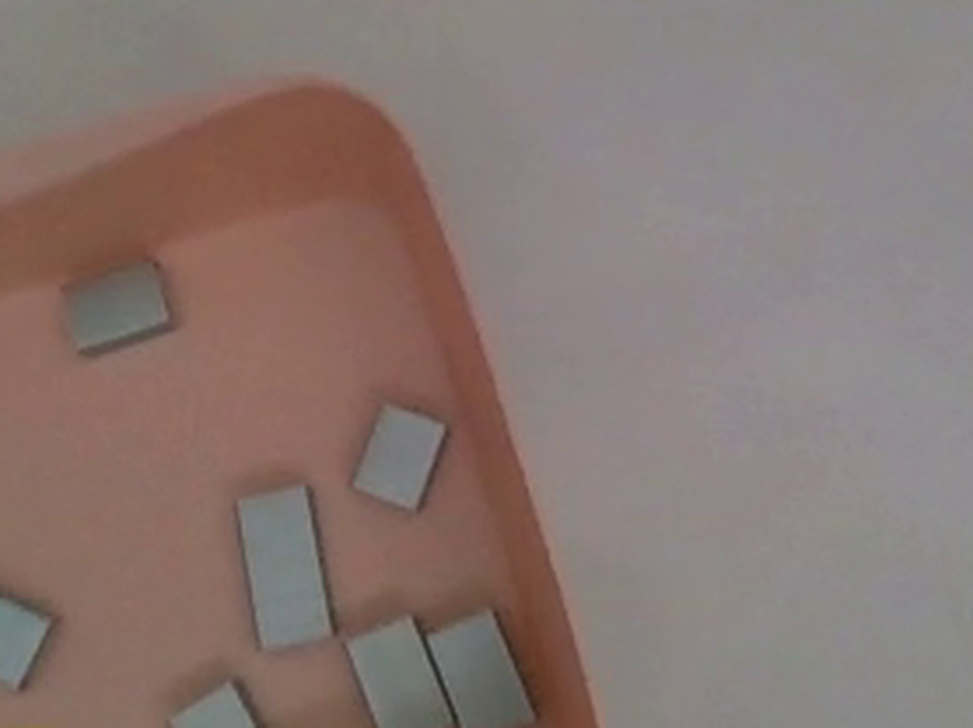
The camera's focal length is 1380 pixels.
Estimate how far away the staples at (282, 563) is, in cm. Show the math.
Physical span ≈ 2.6 cm
Edge pixels: (270, 491), (297, 643)
Apparent span = √((297 - 270)² + (643 - 491)²) = 154 px
Distance from the camera = focal length · physical span / apparent span = 1380 · 2.6 / 154 = 23.3 cm
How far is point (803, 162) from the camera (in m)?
0.26
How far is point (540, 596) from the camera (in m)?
0.22
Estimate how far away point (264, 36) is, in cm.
25.8
